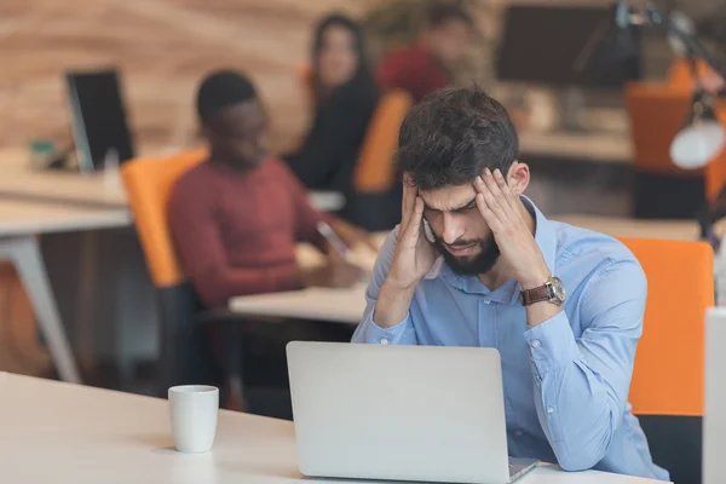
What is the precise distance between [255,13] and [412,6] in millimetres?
856

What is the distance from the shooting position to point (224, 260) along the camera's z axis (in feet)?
20.8

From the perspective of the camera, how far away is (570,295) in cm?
356

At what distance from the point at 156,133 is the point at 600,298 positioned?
29.1ft

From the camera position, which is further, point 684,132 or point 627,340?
point 684,132

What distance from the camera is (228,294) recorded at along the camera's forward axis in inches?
245

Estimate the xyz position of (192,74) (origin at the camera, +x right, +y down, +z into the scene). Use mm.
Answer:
(-894, -881, 12447)

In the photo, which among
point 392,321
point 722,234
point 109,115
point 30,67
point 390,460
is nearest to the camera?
point 390,460

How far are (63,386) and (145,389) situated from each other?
434 centimetres

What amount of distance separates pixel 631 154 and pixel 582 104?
135 centimetres

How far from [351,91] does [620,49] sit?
13.8ft

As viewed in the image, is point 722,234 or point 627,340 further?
point 722,234

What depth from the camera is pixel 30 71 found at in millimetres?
11346

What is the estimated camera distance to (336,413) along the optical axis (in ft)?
10.1

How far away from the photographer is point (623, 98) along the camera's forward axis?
38.9 ft

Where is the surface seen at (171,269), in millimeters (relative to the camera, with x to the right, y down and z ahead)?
(-511, 73, 6306)

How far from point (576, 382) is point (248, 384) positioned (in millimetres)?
2868

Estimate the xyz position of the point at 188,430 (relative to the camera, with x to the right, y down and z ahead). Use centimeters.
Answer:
(-25, 27, 336)

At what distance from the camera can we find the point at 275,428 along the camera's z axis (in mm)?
3617

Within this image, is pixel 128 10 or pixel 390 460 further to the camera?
pixel 128 10

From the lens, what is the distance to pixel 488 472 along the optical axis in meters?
3.02

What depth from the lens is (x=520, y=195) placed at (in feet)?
11.8

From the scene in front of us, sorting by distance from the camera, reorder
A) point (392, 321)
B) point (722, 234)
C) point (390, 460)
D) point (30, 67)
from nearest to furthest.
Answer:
1. point (390, 460)
2. point (392, 321)
3. point (722, 234)
4. point (30, 67)
